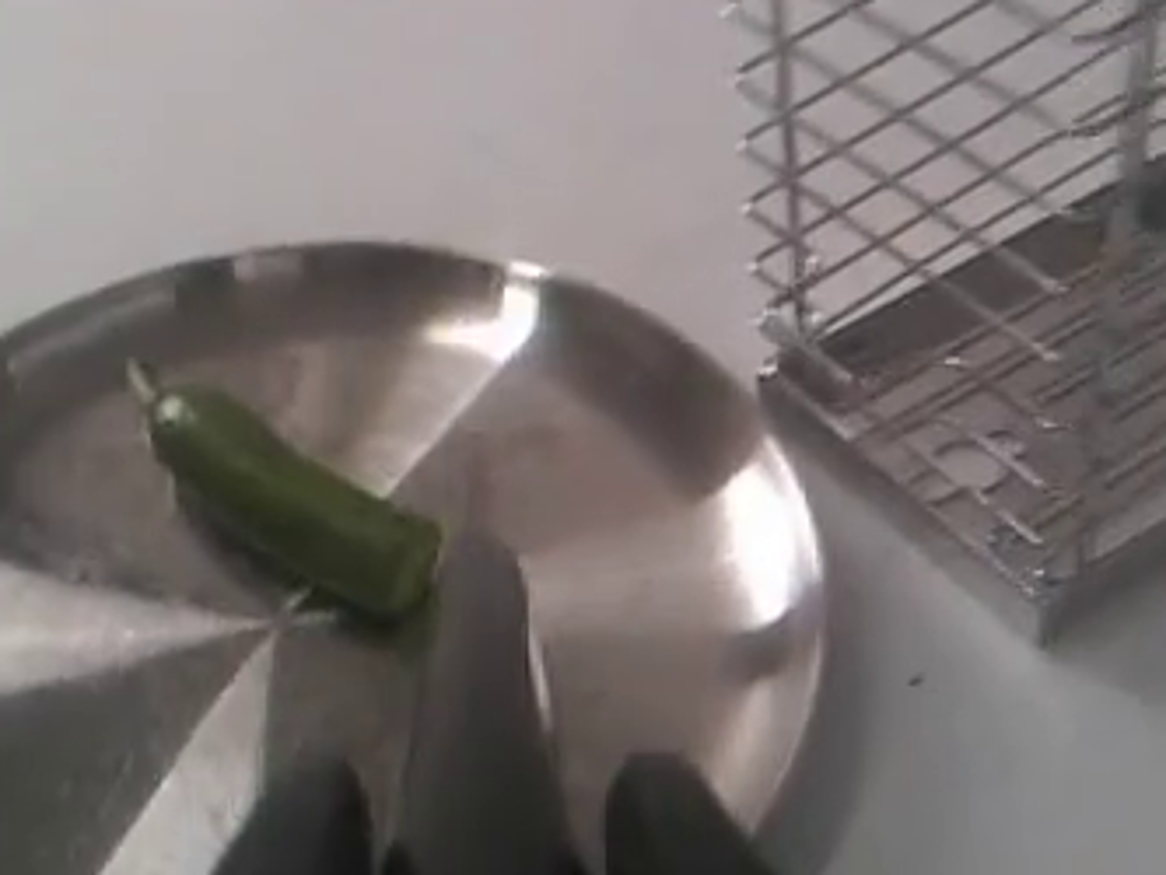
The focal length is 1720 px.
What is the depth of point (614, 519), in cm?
43.2
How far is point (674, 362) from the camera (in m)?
0.455
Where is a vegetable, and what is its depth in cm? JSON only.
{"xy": [278, 495], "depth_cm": 43.3}
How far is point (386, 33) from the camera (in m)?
0.630
